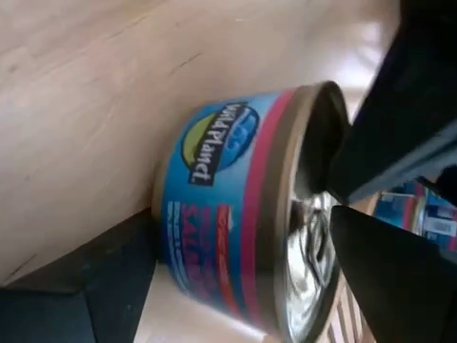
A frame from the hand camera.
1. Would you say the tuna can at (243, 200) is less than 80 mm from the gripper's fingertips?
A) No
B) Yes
B) Yes
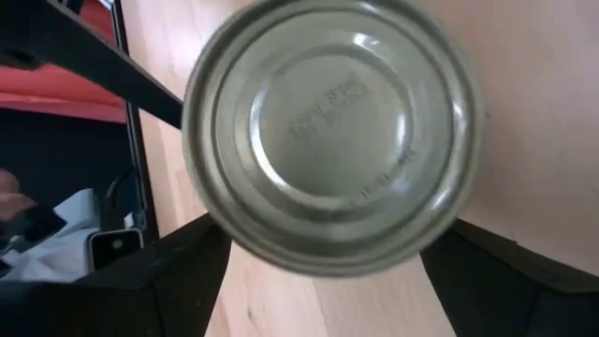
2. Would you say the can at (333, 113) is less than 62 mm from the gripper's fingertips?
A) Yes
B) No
A) Yes
